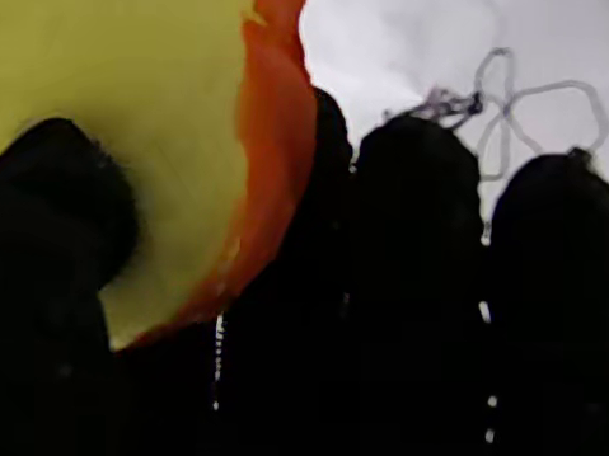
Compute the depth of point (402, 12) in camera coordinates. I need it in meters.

0.769

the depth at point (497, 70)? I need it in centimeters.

74.6

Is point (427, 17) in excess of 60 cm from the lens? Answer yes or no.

Yes.

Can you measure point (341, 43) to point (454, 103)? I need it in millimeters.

142

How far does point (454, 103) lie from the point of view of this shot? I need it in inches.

30.5

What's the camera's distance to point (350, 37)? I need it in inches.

30.7

